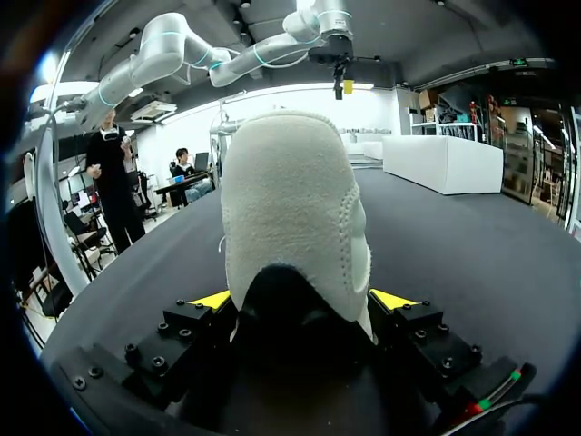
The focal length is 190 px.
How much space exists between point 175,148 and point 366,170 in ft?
18.299

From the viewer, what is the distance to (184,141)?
13.744 ft

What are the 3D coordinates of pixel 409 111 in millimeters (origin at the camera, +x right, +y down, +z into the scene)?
(2735, -2901, 3745)

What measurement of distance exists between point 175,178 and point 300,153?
191.2 centimetres

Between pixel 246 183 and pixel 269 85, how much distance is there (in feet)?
16.456

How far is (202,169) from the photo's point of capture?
2.037 meters

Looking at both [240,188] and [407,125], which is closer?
[240,188]

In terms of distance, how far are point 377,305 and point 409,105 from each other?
218.81 inches

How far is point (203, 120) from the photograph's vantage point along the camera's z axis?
403.6 cm

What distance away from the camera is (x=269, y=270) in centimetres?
6.8

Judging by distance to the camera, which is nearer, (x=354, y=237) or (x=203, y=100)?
(x=354, y=237)

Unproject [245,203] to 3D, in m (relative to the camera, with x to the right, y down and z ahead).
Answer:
(-0.023, -0.008, 0.071)

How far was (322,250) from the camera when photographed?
7.0 cm

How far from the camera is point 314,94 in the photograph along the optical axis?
3.888 metres

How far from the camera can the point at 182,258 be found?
0.683 feet

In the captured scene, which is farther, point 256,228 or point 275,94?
point 275,94

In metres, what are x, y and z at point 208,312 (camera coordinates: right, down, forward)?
(-0.044, 0.041, 0.073)

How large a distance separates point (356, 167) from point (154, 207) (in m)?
4.902

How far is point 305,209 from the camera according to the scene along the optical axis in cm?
6.8

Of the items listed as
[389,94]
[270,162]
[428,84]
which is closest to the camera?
[270,162]

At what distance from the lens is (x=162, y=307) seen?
0.125m

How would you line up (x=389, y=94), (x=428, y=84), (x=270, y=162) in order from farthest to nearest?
1. (x=389, y=94)
2. (x=428, y=84)
3. (x=270, y=162)

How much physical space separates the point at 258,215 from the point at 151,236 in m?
0.363
